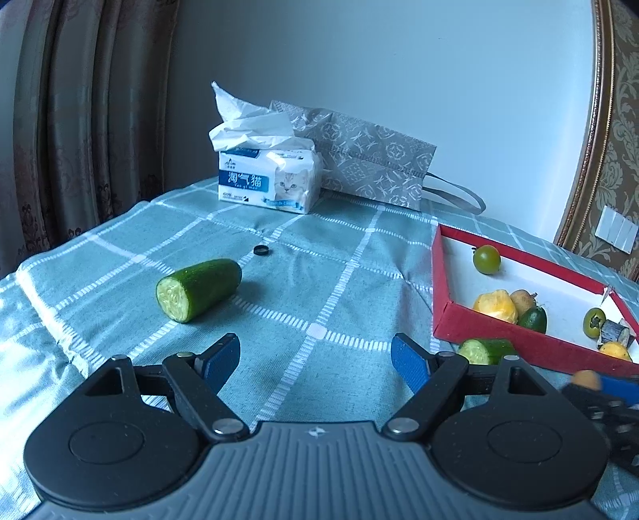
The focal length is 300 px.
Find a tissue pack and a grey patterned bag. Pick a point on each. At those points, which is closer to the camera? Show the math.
Tissue pack: pixel (278, 179), depth ~ 37.2 cm
Grey patterned bag: pixel (374, 161), depth ~ 47.4 cm
Depths: 37.2 < 47.4
Answer: tissue pack
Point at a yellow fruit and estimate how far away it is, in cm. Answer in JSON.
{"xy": [495, 304], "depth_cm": 22.3}
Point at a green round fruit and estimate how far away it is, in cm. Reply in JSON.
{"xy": [487, 259], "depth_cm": 31.2}
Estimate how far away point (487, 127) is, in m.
0.62
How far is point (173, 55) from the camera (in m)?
0.74
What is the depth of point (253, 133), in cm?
36.8
